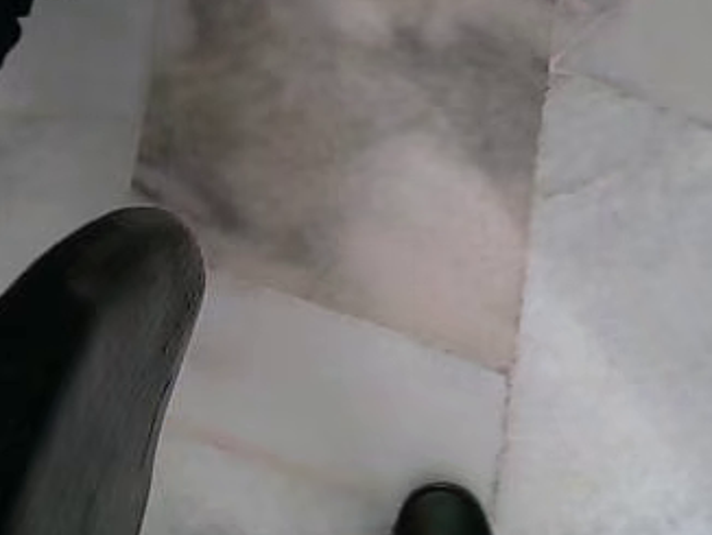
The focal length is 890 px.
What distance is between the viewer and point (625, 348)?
63.4 cm

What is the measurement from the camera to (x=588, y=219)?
25.29 inches

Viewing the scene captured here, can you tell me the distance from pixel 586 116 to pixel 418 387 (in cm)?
23.4

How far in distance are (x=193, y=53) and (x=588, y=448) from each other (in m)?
0.420

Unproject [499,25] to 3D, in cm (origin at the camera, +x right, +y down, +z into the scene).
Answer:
(10.9, -18.3, 65.9)

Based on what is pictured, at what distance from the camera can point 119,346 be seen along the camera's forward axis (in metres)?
0.077

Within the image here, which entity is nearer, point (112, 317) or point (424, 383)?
point (112, 317)

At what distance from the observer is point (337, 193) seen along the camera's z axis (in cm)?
66.6

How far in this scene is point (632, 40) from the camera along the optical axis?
64.6 centimetres

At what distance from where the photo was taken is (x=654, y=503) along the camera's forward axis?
62.6 cm

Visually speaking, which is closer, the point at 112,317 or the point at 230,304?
the point at 112,317

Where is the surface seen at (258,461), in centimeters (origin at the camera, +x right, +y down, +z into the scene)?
(-7.1, 14.2, 65.8)

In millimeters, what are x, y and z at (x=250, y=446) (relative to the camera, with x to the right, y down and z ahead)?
(-78, 132, 660)

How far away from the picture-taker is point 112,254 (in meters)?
0.083

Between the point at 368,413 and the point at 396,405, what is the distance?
0.022m

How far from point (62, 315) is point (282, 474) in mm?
603

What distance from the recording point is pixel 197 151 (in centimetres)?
68.2

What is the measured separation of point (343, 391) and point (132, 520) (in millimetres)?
572

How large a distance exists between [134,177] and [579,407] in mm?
376

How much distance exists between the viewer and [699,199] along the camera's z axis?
2.083 feet
